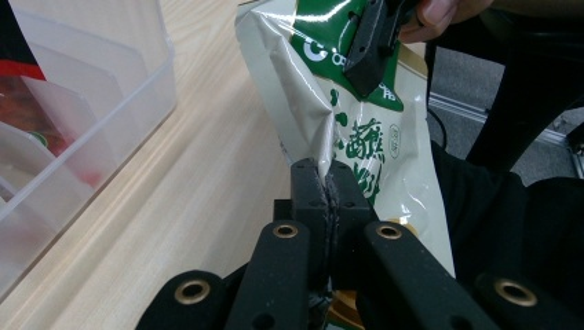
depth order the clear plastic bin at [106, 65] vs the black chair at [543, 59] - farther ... the black chair
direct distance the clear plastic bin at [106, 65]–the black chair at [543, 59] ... 37.3 cm
